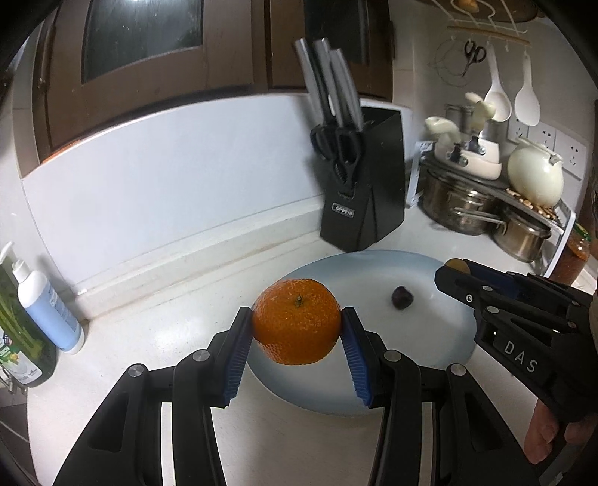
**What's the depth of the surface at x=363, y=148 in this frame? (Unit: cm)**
26.1 centimeters

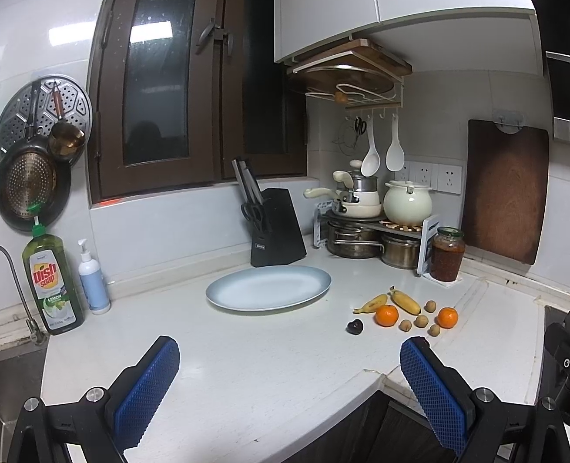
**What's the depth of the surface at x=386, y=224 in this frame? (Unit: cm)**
77.0 centimeters

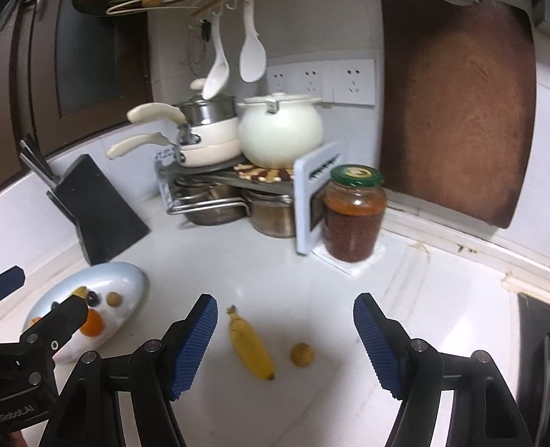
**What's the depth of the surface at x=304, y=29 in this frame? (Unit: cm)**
37.4 centimeters

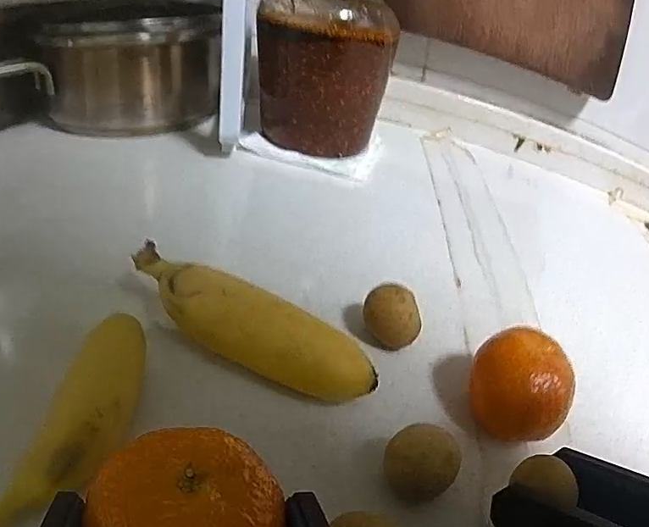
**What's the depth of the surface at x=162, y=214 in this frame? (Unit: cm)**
28.7 centimeters

